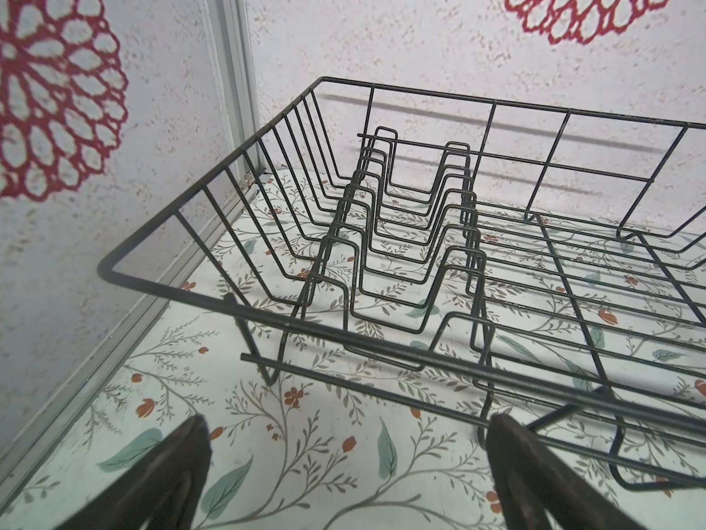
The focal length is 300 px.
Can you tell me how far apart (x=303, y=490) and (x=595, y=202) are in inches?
19.57

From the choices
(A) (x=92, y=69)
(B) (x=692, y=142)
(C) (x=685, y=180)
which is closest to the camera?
(A) (x=92, y=69)

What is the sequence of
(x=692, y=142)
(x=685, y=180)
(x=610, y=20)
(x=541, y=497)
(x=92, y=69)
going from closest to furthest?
(x=541, y=497)
(x=92, y=69)
(x=610, y=20)
(x=692, y=142)
(x=685, y=180)

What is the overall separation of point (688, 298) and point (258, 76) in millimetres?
550

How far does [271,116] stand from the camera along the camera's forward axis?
43.8cm

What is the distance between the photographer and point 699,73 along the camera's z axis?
32.5 cm

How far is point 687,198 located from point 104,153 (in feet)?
2.249

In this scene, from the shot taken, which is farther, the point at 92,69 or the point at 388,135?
the point at 388,135

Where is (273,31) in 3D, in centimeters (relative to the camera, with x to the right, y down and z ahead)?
(-10.0, -27.6, 37.1)

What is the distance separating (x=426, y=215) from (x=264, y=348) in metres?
0.246

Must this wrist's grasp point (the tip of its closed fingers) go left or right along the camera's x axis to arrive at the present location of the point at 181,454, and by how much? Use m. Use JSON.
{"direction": "left", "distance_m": 0.044}

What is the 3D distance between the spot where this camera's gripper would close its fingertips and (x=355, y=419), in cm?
11.6

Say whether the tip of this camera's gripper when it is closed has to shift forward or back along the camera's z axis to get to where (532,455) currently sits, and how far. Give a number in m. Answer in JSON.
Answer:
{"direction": "back", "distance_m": 0.021}

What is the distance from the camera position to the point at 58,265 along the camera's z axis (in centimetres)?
23.2

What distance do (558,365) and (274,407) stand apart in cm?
22.2

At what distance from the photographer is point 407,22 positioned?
34.2 cm

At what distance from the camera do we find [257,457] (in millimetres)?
182

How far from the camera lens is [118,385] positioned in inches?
8.13

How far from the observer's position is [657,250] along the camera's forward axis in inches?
13.86

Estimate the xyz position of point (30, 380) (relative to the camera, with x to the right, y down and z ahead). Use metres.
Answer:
(-0.243, 0.082, 0.222)

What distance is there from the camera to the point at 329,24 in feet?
1.170

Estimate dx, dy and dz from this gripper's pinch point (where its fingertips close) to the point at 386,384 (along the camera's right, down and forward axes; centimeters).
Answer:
(2.5, 3.2, 12.4)

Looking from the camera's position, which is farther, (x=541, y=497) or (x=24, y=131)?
(x=24, y=131)

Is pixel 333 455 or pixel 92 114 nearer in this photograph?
pixel 333 455

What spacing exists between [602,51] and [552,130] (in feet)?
0.270

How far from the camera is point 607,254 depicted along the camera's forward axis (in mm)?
340

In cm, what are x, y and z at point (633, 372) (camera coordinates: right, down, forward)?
(22.4, 8.0, 23.7)
